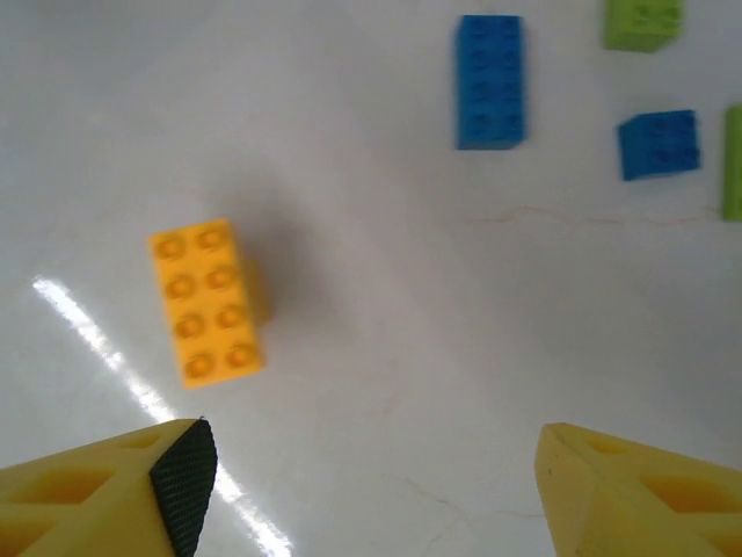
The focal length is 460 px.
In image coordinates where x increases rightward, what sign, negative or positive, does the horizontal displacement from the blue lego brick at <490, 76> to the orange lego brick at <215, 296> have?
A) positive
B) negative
B

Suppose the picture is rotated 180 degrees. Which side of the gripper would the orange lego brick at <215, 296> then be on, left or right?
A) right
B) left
A

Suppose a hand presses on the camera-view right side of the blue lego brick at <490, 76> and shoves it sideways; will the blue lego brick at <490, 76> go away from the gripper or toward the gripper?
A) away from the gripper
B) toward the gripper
B

